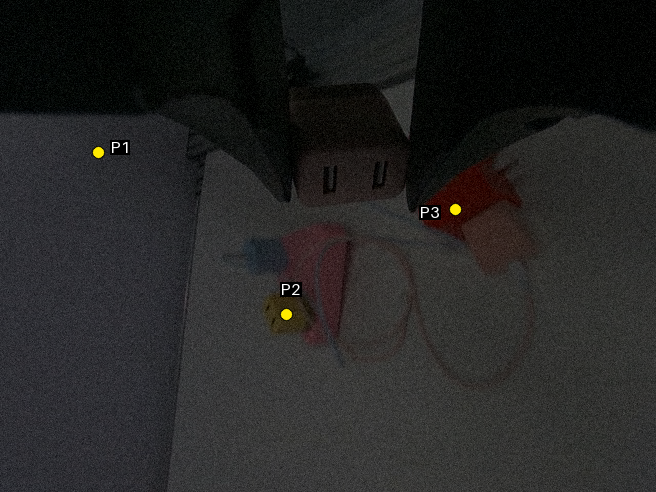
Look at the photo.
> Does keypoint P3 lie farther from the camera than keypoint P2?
no
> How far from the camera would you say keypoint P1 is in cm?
72.7
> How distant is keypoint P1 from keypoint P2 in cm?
54.3
